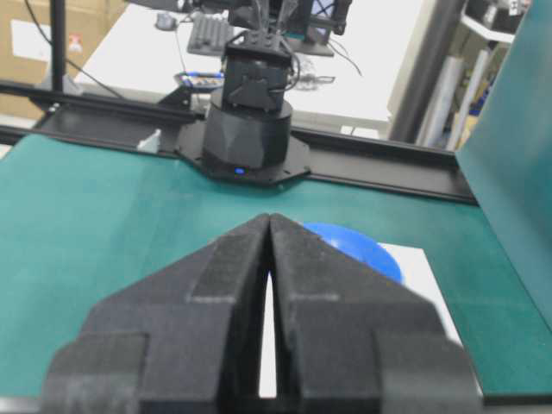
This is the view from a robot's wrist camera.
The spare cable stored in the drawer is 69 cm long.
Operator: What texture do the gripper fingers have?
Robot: They have a ridged, segmented look with bands across them.
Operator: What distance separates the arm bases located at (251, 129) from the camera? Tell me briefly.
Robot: Depth: 25 inches.
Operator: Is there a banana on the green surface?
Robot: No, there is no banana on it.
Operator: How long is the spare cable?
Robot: 69 cm
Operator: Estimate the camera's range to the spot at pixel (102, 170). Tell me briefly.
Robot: Estimated at 26 inches.
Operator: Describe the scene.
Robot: Dark gripper fingers reach over a green work surface, where a round blue object rests on a white rectangle. Behind it, a black robot arm base is mounted at a dark rail along the edge. Further back are a white table with a keyboard and some cardboard boxes.
